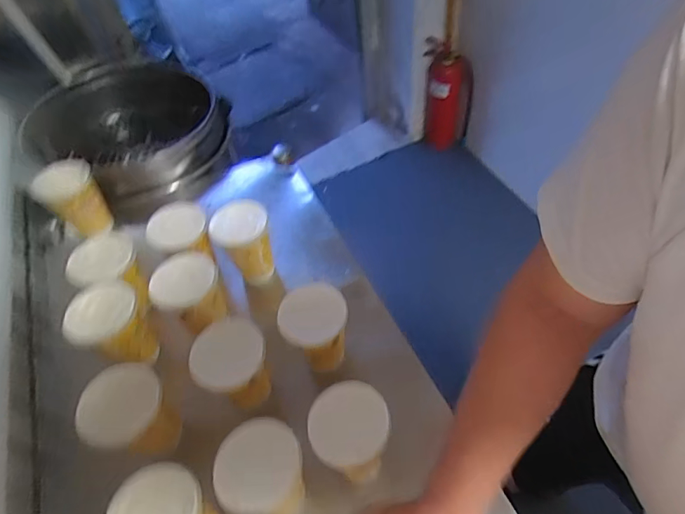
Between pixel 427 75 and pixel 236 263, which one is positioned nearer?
pixel 236 263

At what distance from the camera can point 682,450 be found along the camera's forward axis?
286mm

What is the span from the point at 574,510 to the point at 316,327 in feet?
2.410

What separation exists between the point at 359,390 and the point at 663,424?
0.868 feet

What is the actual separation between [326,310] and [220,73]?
2.266 m

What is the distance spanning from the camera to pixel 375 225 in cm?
223.4

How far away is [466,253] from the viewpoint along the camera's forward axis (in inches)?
97.28

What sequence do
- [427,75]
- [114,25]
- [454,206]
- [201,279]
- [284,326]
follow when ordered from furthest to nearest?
[454,206] > [427,75] > [114,25] > [201,279] > [284,326]

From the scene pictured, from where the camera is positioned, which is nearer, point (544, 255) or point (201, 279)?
point (544, 255)

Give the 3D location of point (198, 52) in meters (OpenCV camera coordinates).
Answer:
(-0.785, -1.130, 2.561)

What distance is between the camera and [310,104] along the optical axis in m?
2.431

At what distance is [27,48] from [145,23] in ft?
2.136

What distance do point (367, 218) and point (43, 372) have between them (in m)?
1.635

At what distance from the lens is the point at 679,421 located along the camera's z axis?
0.910 feet

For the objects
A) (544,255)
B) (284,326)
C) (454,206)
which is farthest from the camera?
(454,206)

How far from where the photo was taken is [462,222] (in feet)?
7.711

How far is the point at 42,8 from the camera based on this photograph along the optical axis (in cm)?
93.6

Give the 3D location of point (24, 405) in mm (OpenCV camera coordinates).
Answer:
(-396, 187, 606)

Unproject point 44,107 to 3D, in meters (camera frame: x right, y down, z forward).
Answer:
(-0.568, -0.287, 0.922)

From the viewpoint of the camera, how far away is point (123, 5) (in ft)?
4.644

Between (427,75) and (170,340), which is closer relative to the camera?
(170,340)

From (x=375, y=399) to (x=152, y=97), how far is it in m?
0.817

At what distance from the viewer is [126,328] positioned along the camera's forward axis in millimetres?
552
